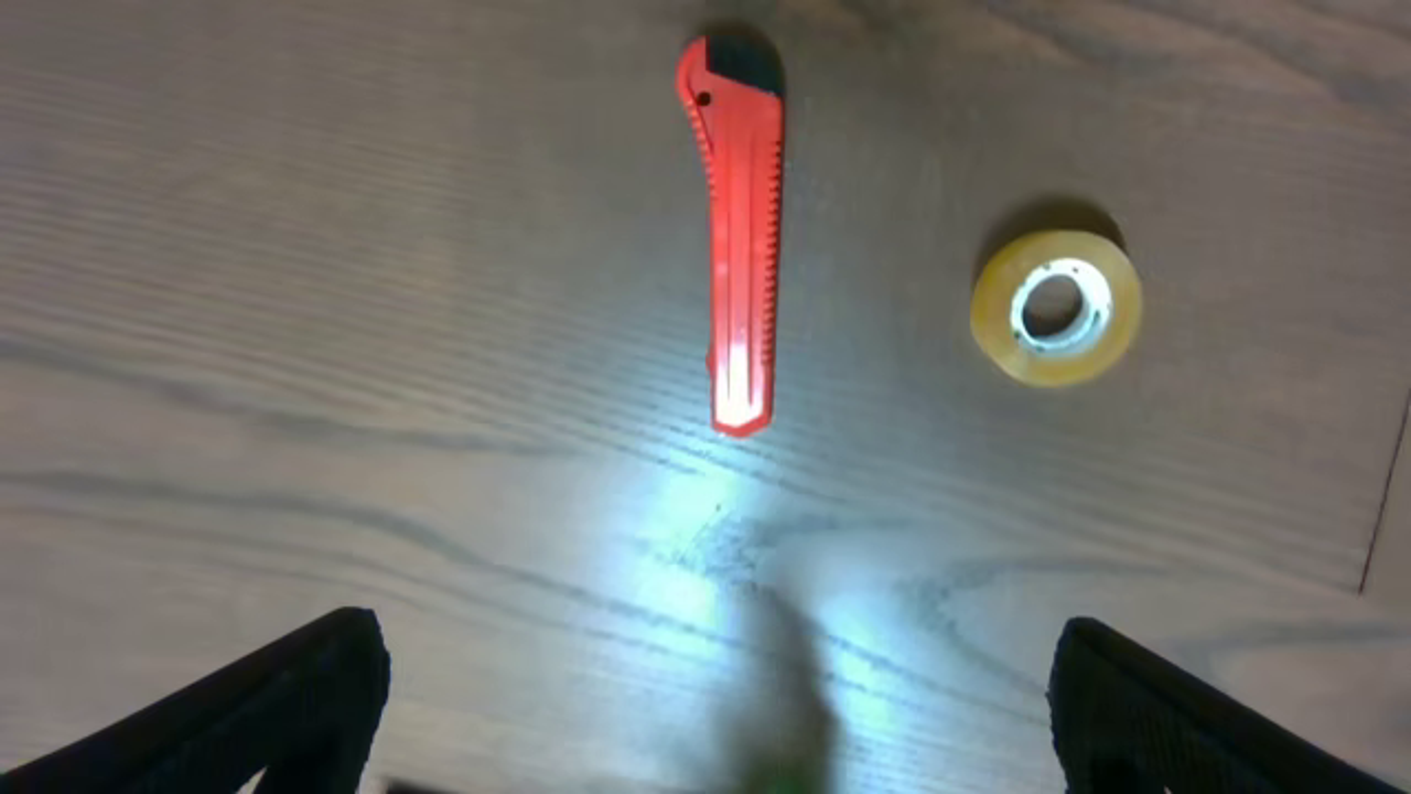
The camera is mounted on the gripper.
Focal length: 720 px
Is a finger opening of 14 centimetres too small for the yellow tape roll?
(a) Yes (b) No
b
If the red box cutter were slid to the yellow tape roll, which way would it move in the image, down or up?
(a) up (b) down
b
From the camera's view, to reach the yellow tape roll, which way must the red box cutter travel horizontally?
(a) left (b) right
b
